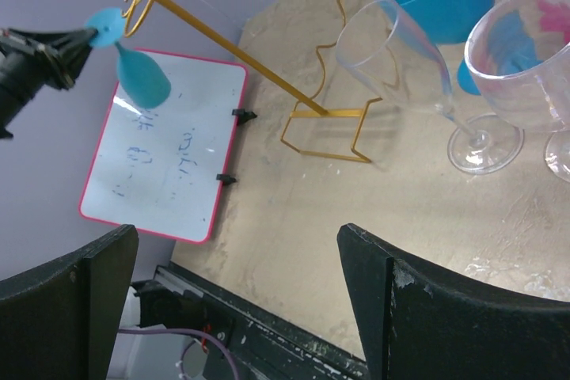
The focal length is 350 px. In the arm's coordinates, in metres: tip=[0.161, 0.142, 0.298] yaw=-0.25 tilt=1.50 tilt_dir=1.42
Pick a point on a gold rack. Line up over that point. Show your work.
Gold rack: pixel (300, 114)
Spot straight below the gripper: (503, 317)
Gap right in the picture ~ -0.151 m
Gap up in the picture ~ 0.333 m
Picture right, in the arm's axes = (cos(yaw), sin(yaw)) = (cos(-0.25), sin(-0.25)) = (0.969, -0.247)
Picture up, in the arm's axes = (-sin(yaw), cos(yaw)) = (0.247, 0.969)
Move = gap right * picture right + gap up * picture up = -0.151 * (0.969, -0.247) + 0.333 * (0.247, 0.969) = (-0.064, 0.360) m
Goal = tip + move = (0.161, 0.142) + (-0.064, 0.360) = (0.097, 0.502) m
Length of the move = sqrt((-0.064)**2 + 0.360**2) = 0.366 m
Lined up before the move (within 0.02 m)? 0.366 >= 0.02, so no
